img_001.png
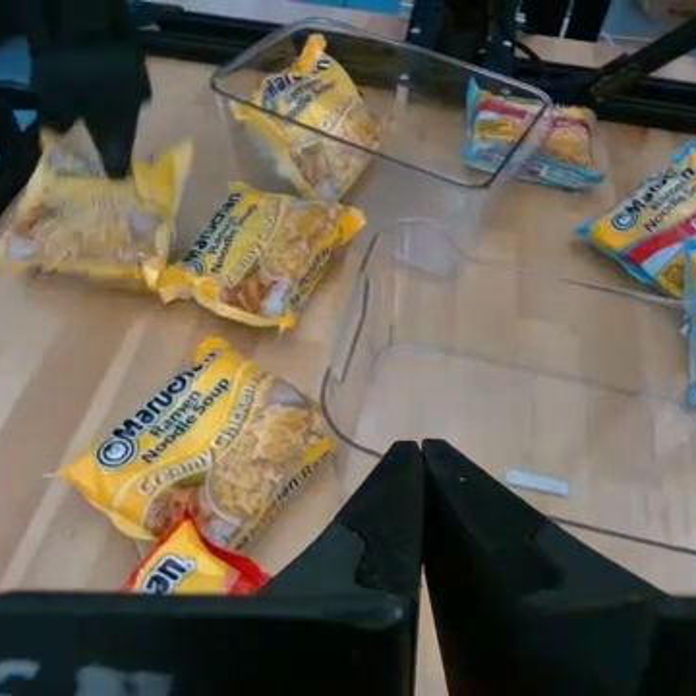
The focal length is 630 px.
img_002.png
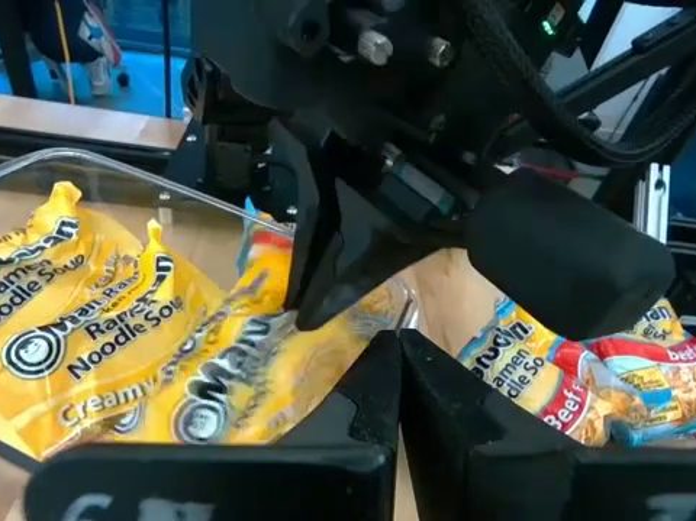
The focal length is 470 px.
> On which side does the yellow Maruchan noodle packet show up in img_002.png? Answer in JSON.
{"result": "left"}
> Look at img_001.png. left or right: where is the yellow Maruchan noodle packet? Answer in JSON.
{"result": "left"}
